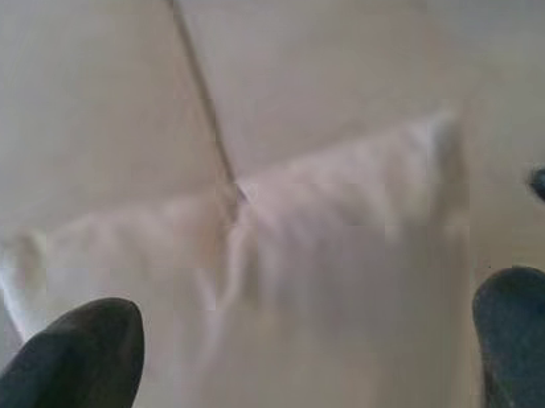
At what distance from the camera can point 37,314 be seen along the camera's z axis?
261mm

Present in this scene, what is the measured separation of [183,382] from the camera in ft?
0.86

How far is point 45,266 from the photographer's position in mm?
266

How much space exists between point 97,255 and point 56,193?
18.1 centimetres

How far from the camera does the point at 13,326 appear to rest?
0.36 metres

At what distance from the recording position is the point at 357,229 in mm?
290

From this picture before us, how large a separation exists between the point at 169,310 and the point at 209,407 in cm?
5.4

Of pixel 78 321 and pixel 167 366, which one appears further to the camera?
pixel 167 366

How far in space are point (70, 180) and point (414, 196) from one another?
10.90 inches

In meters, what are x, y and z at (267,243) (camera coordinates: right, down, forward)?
(-0.003, 0.021, 0.280)

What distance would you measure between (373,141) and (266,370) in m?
0.14

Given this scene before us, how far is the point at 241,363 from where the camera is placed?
0.883ft

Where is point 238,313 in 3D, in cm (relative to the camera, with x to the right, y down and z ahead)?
(-1.7, 5.6, 26.9)

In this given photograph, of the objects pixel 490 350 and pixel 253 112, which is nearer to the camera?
pixel 490 350

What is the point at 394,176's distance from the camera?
0.987 feet

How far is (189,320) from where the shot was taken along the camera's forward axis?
0.866 feet

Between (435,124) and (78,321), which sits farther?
(435,124)

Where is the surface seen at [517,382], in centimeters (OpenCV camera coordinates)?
(3.9, 2.9, 8.5)

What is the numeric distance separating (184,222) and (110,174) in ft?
0.62

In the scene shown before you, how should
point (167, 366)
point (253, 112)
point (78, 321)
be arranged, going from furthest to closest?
point (253, 112) → point (167, 366) → point (78, 321)

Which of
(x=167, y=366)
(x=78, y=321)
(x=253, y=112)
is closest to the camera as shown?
(x=78, y=321)

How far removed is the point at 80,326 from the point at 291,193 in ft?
0.72

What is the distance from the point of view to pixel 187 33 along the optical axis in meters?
0.72
